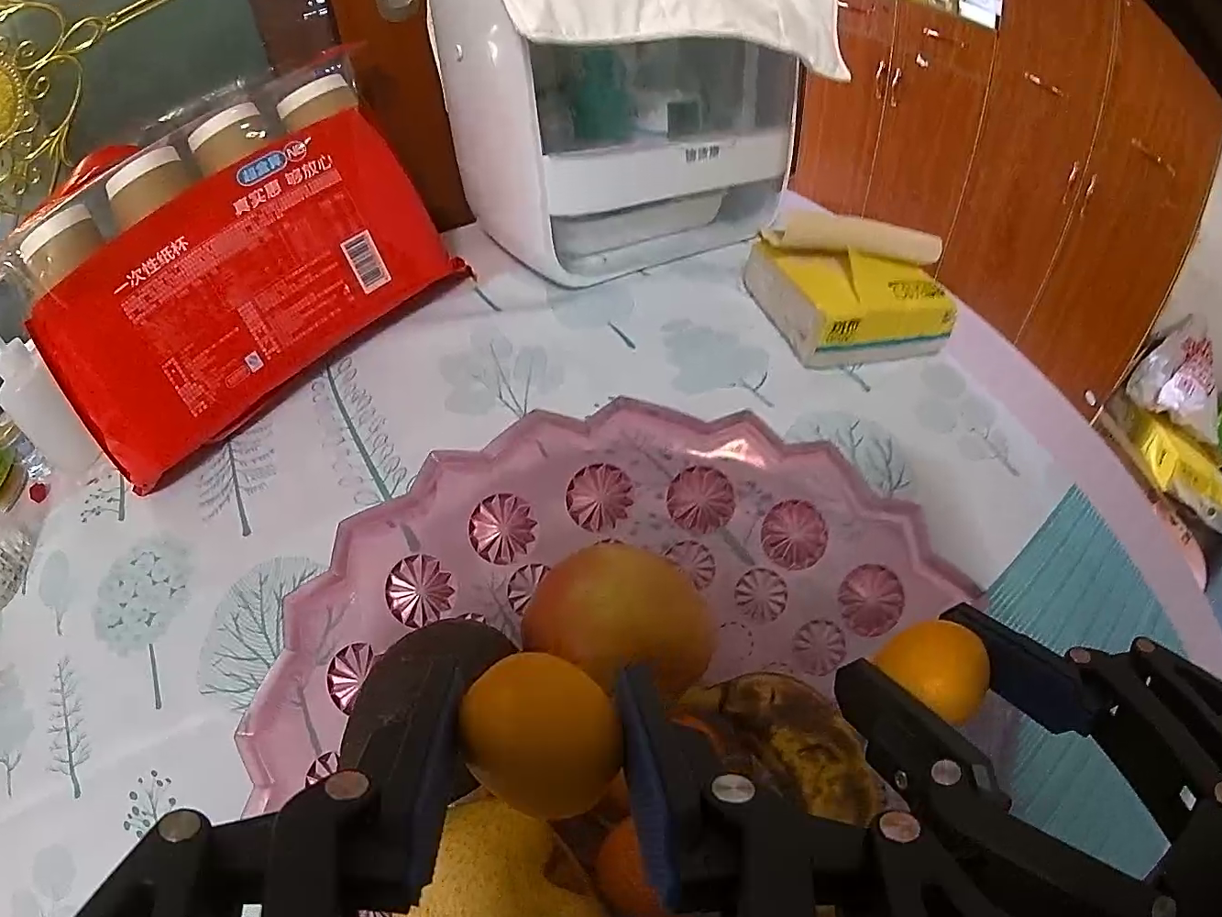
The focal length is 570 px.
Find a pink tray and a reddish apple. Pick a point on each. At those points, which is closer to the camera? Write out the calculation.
Pink tray: pixel (853, 478), depth ≈ 20.1 cm
Reddish apple: pixel (616, 619), depth ≈ 17.8 cm
Comparison: 17.8 < 20.1
Closer: reddish apple
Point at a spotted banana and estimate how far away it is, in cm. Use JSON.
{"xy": [800, 742], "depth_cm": 17.5}
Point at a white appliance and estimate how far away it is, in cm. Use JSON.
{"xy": [616, 101], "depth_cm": 27.4}
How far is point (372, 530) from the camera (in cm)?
21.1
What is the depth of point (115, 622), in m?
0.278
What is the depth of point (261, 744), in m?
0.166
